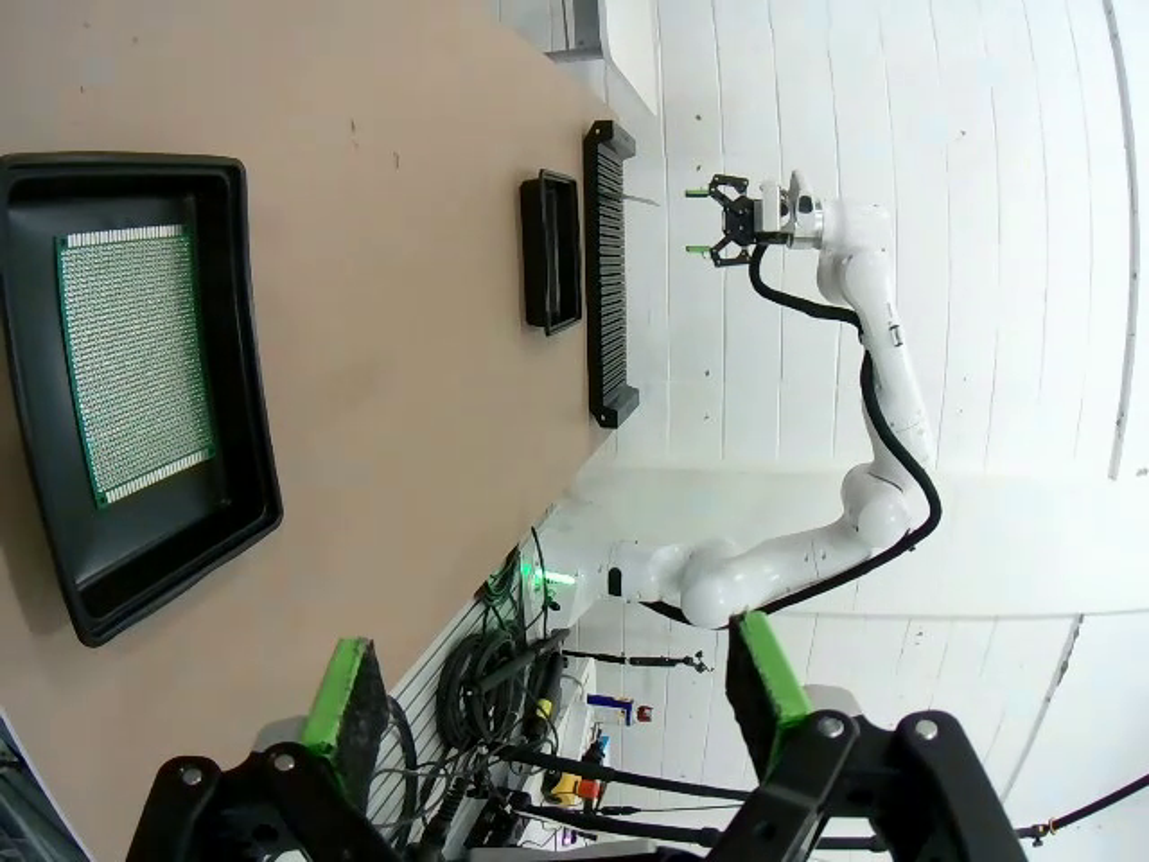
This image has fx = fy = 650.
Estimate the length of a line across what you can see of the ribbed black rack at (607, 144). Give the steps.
Actual size ≈ 48.2 cm
Edges: (608, 121), (613, 428)
Size in pixels = √((613 - 608)² + (428 - 121)²) = 307 px
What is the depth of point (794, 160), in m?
1.915
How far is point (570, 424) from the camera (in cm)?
91.8
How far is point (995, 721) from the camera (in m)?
2.162
